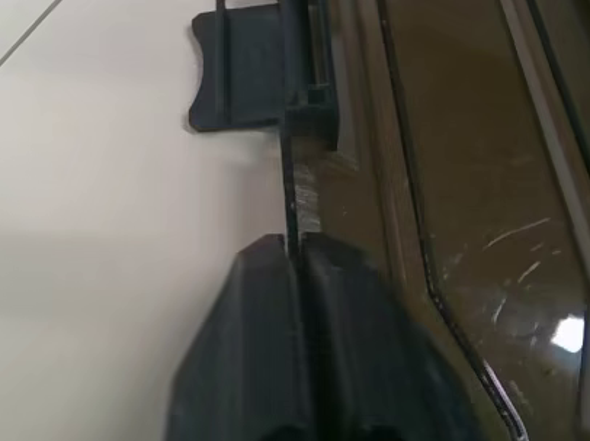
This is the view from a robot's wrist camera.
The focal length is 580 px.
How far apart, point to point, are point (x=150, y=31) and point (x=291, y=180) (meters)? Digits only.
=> 0.054
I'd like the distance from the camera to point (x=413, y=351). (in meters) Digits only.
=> 0.068
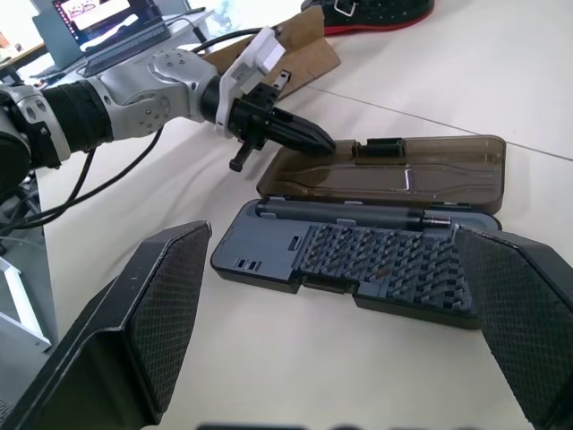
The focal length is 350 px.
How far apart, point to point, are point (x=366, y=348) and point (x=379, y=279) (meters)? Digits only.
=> 0.044
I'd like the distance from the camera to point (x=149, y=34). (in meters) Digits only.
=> 1.213
